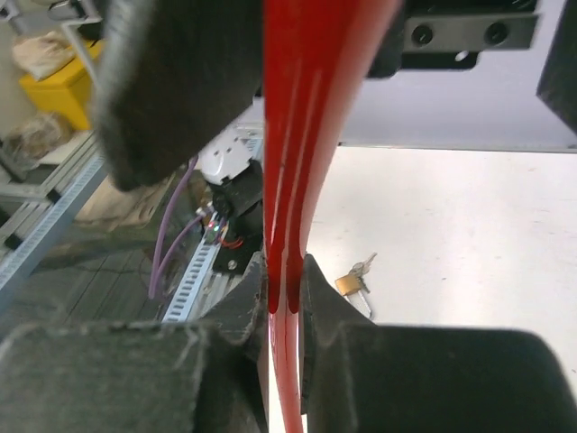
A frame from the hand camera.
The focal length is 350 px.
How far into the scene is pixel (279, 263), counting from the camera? Around 4.1 in
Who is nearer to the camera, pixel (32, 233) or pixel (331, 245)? Pixel (331, 245)
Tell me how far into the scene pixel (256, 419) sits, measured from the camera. Around 2.6 in
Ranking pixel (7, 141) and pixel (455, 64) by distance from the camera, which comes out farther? Pixel (7, 141)
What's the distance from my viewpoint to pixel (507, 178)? Around 23.8 in
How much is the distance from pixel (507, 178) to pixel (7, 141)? Around 106.7 in
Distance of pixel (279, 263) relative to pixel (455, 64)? Around 3.3 in
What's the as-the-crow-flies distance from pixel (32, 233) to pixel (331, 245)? Around 23.5 in
